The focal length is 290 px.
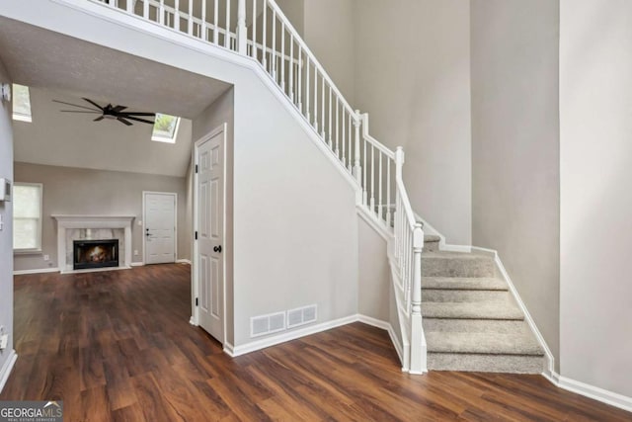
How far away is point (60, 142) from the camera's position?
6.86 meters

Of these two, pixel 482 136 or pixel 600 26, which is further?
pixel 482 136

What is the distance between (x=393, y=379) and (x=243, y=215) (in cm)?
188

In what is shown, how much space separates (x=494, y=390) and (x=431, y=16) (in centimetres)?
449

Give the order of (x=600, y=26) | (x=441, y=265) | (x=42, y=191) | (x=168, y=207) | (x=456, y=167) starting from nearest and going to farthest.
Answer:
(x=600, y=26)
(x=441, y=265)
(x=456, y=167)
(x=42, y=191)
(x=168, y=207)

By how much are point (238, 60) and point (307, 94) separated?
2.85 feet

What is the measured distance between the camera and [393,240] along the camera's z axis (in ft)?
10.6

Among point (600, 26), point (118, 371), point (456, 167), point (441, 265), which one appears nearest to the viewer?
point (600, 26)

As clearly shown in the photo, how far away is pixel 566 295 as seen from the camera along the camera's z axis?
220 cm

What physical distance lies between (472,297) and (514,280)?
0.41 meters

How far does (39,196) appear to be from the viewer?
7039mm

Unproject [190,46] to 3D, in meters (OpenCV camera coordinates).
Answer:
(-1.07, -1.39, 2.50)

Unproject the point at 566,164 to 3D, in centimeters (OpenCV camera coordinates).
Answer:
(190, -35, 224)

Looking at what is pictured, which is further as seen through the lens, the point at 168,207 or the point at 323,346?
the point at 168,207

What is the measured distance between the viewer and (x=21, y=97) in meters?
6.08

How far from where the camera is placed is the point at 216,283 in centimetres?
309

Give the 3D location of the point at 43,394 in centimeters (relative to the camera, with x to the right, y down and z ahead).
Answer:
(-194, 131, 210)

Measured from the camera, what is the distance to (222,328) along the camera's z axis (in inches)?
116

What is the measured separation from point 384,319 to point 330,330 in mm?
641

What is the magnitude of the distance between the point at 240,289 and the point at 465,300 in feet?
7.28

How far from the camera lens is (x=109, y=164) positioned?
25.4 feet

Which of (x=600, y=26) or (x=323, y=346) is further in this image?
(x=323, y=346)

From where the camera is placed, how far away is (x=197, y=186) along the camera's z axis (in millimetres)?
3617
